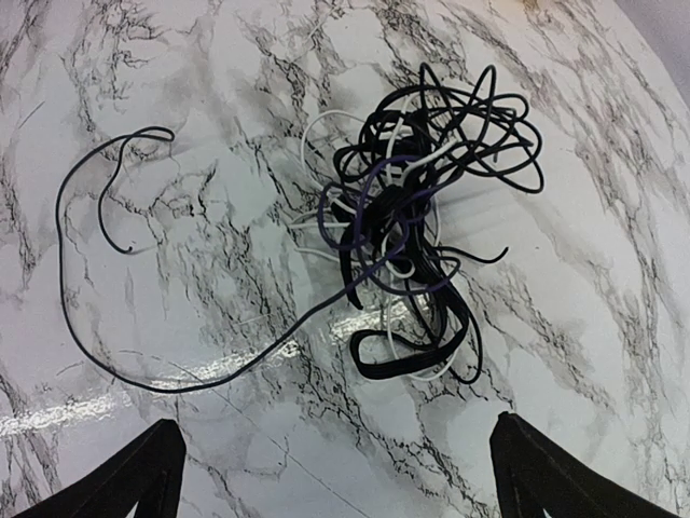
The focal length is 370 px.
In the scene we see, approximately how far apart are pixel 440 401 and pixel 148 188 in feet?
0.638

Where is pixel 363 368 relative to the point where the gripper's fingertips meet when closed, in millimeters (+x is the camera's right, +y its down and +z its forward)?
(11, -2, 68)

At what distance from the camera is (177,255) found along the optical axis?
0.597 ft

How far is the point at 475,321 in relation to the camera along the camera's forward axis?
0.589 feet

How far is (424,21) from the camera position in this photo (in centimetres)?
22.8

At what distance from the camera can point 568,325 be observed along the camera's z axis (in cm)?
18.7

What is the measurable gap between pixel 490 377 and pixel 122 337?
0.195m

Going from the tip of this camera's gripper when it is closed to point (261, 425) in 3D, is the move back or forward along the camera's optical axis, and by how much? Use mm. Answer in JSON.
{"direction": "forward", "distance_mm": 73}

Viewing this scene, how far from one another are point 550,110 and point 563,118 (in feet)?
0.038

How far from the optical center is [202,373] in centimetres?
17.0

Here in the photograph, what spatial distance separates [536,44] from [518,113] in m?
0.086

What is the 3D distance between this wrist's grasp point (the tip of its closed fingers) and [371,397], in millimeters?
83

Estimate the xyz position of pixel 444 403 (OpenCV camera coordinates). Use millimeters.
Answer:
(55, 75, 174)

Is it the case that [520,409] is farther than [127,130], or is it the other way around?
[127,130]

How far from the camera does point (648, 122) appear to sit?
9.02 inches

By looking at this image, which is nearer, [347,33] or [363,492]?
[363,492]

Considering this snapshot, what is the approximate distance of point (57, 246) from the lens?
0.584 feet

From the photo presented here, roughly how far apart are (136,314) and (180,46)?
0.582ft

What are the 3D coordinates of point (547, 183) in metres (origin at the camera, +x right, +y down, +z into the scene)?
(0.132, -0.045, 0.205)

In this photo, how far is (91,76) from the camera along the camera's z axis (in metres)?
0.204

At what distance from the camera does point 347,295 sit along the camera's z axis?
182mm

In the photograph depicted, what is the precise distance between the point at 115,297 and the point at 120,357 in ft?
0.106

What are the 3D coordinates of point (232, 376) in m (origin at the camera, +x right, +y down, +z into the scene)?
(-0.051, 0.058, 0.171)

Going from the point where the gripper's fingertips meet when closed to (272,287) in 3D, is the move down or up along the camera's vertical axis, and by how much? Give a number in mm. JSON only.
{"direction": "up", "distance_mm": 36}

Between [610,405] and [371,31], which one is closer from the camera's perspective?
[610,405]
